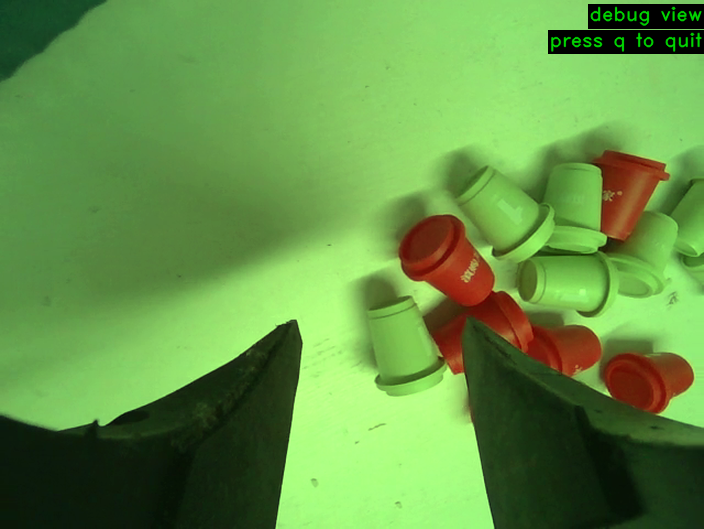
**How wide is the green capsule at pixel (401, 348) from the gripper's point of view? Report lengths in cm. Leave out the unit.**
2.9

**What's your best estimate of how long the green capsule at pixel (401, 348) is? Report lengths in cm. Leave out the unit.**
4.2

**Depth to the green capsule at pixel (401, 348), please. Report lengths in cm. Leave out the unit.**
20.4

